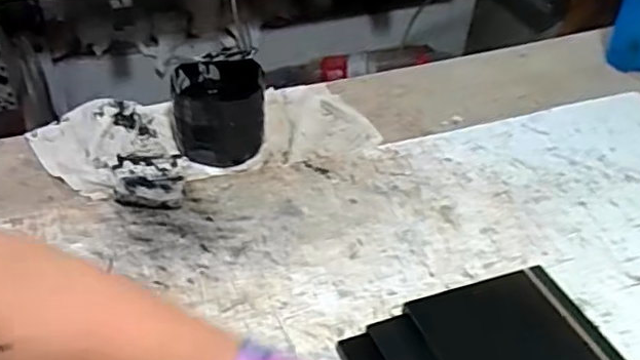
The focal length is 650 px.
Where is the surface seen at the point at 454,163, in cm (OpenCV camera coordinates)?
(14.5, -1.8, 74.6)

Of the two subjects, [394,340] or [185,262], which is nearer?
[394,340]

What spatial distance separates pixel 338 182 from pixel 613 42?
453 mm

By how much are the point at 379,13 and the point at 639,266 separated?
132.3 centimetres

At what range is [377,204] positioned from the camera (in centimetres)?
68.5

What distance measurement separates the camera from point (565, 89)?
2.996ft

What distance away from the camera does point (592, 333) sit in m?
0.532

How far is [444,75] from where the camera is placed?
880 mm

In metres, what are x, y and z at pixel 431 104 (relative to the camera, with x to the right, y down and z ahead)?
(0.135, -0.095, 0.833)

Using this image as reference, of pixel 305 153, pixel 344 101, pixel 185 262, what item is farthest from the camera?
pixel 344 101

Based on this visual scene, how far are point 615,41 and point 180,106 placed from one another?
0.590m

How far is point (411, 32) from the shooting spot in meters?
1.875

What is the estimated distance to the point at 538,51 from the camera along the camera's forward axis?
36.98 inches

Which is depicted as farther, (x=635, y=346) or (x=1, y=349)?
(x=635, y=346)

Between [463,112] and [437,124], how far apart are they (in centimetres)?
4.4

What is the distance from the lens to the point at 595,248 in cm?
66.1

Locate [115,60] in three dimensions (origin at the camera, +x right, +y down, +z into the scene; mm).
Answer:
(-568, -333, 1726)

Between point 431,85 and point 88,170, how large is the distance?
0.444 meters

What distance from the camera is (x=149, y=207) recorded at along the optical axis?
2.142 feet

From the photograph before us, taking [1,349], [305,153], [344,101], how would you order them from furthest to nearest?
[344,101] → [305,153] → [1,349]

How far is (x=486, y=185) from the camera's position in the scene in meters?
0.722

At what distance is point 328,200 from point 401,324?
0.603 ft

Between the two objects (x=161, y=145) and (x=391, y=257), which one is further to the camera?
(x=161, y=145)
